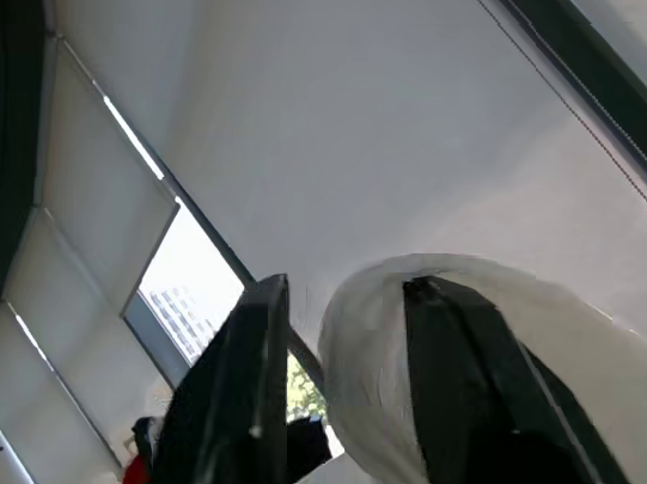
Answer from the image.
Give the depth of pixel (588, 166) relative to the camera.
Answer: Around 72.4 centimeters.
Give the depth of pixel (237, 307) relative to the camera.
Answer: Around 8.1 centimeters.
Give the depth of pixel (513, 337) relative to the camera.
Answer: Around 7.8 centimeters.
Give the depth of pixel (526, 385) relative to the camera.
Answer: Around 6.7 centimeters.
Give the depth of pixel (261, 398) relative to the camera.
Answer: Around 6.5 centimeters.
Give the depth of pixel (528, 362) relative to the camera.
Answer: Around 7.2 centimeters.
